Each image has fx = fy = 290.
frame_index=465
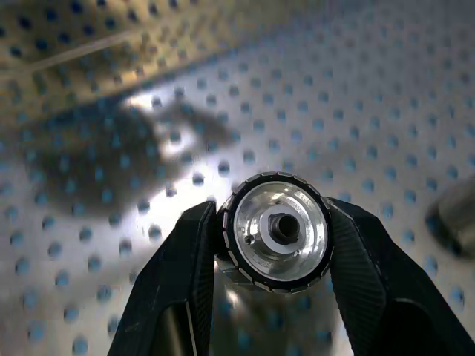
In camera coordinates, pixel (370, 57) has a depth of 190 millimeters.
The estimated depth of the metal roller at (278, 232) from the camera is 88 millimeters.
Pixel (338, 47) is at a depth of 194 millimeters.
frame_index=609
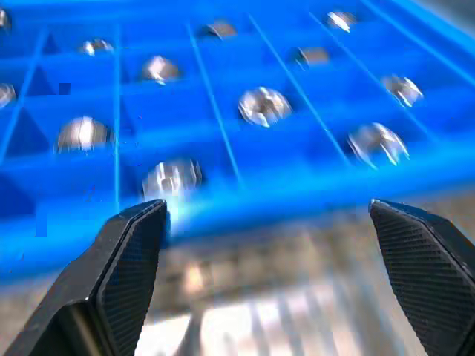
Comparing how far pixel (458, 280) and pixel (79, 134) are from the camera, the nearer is pixel (458, 280).
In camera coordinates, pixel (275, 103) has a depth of 169 millimeters.
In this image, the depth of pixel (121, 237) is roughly 70 millimeters.
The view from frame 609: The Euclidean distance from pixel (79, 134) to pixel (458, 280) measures 163 millimeters.
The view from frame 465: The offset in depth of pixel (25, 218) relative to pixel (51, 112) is -29 millimeters.
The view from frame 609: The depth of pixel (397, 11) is 207 millimeters.
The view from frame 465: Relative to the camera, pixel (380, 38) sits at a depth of 198 millimeters.
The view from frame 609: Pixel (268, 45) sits 196 millimeters from the camera.
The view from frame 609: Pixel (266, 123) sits 163 millimeters from the camera.
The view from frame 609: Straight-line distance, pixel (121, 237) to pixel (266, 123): 112 millimeters.
